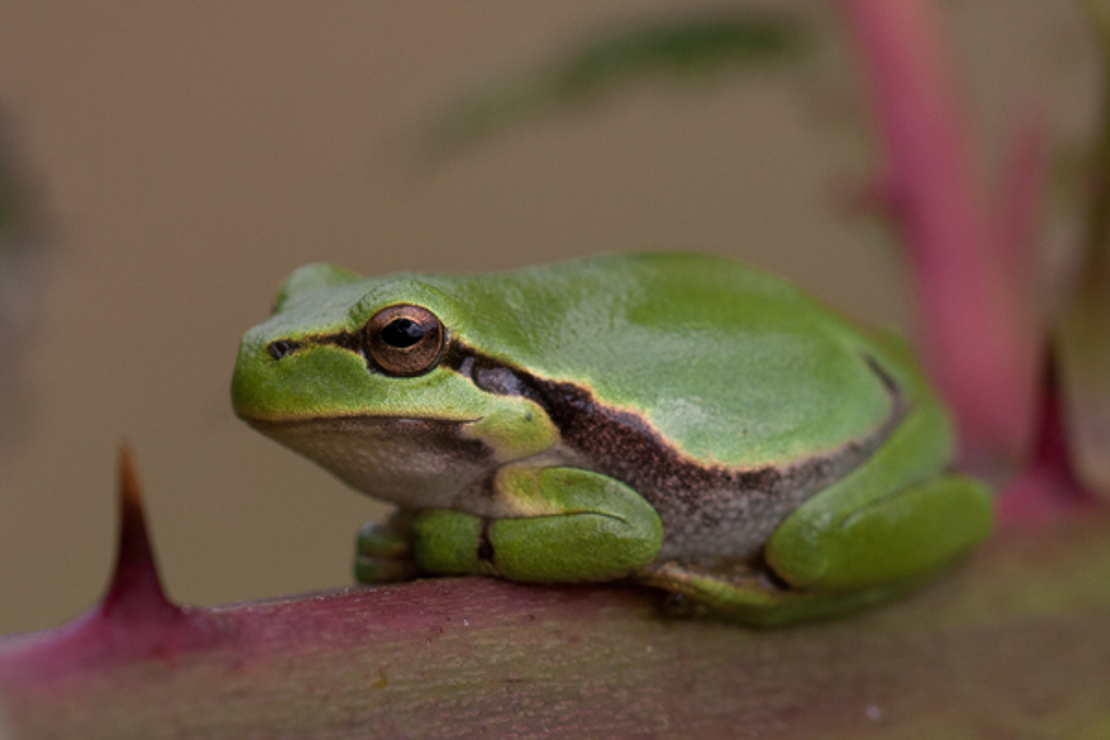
Side to side, the width of the green tree frog at pixel [620, 431] is about 1.8 centimetres.
The length of the green tree frog at pixel [620, 431] is about 4.1 centimetres.
The camera is separated from the blurred green leaf at pixel [620, 67] by 11.2 centimetres.
